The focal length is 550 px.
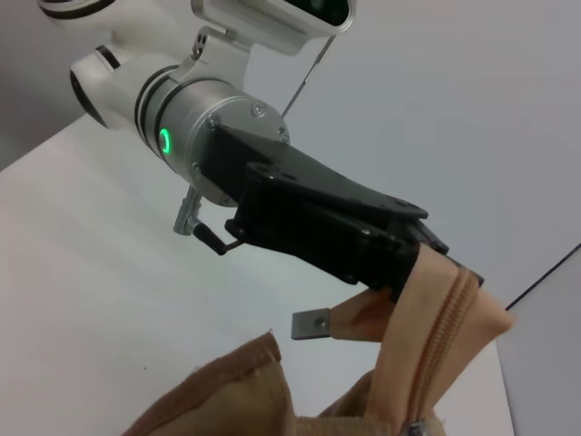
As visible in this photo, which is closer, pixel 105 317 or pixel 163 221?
pixel 105 317

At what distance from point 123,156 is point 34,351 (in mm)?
268

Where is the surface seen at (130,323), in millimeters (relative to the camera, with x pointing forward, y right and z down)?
(447, -134, 84)

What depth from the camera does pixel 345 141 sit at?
2.204 feet

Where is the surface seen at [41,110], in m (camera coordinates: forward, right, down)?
(0.735, -0.338, -0.144)

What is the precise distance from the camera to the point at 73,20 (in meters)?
0.334

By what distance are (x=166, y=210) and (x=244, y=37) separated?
32.4 centimetres

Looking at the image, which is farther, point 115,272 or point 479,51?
point 479,51

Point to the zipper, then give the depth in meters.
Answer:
[446, 335], 0.151 meters

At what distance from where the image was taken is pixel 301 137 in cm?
68.1

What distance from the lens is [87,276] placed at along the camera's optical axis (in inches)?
18.03

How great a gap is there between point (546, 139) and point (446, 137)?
108 mm

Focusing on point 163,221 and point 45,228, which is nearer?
point 45,228

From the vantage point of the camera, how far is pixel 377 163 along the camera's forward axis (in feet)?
2.223

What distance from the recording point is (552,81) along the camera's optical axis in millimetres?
591

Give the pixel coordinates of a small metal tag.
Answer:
(313, 324)

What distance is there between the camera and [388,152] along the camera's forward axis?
0.667m

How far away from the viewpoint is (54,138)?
0.562m

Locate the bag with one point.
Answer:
(227, 400)

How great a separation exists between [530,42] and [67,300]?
1.670 feet
